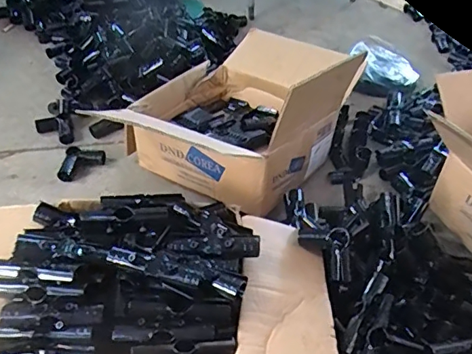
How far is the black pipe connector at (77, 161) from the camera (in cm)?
103.5
